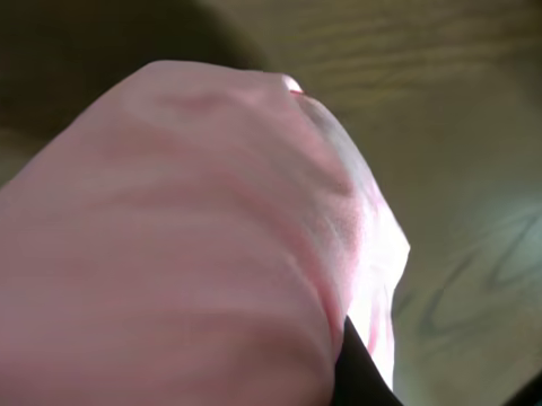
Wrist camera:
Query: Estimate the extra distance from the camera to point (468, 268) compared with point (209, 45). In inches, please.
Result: 4.1 inches
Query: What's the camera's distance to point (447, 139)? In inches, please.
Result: 13.6 inches
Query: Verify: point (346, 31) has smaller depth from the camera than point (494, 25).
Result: yes
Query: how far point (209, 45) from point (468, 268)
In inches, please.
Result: 12.9 inches
